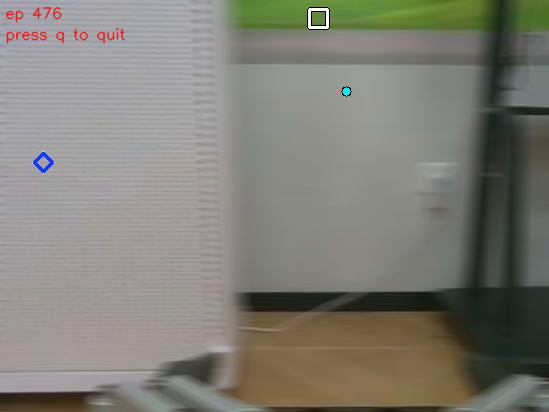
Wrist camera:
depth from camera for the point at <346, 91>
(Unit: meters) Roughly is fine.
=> 1.4m
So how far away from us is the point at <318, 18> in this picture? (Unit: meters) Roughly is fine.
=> 1.3m
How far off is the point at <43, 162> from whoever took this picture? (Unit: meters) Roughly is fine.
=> 0.9m
